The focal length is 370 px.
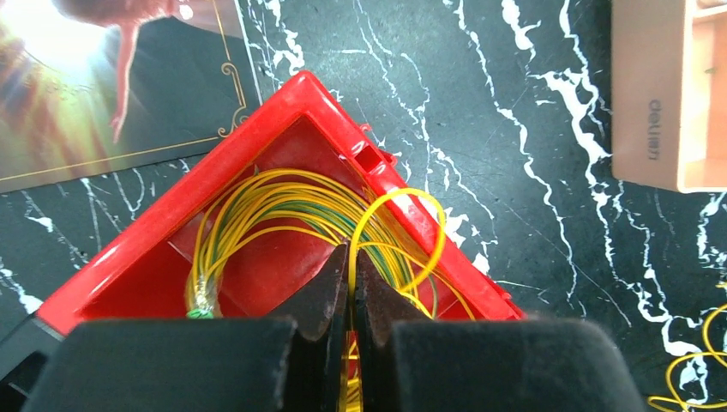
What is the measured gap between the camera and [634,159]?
0.672 ft

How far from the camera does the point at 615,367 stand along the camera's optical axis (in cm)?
3.1

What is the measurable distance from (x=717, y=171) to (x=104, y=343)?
279 millimetres

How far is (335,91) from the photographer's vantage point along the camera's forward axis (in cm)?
19.2

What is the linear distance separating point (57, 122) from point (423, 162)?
18.1 cm

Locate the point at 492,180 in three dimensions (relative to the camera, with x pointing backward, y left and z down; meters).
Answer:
(-0.215, -0.079, -0.017)

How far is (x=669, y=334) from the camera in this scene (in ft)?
0.851

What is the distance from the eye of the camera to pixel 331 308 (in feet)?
0.278

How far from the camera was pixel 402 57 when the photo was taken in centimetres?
19.2

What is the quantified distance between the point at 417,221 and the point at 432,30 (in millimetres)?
115

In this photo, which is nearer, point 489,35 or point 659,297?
point 489,35

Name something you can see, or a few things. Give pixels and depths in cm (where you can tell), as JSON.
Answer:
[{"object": "red bin", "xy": [248, 147], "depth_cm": 11.7}, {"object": "thin yellow cable", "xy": [402, 192]}, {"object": "printed card", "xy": [103, 86], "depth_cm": 16.9}]

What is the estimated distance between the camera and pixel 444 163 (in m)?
0.208

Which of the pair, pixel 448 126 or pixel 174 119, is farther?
pixel 448 126

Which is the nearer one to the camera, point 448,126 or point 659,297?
point 448,126

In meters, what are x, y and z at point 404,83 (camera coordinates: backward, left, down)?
(-0.195, -0.025, -0.066)

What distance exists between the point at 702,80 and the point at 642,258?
11.2 centimetres

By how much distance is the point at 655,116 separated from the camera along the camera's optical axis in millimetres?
187
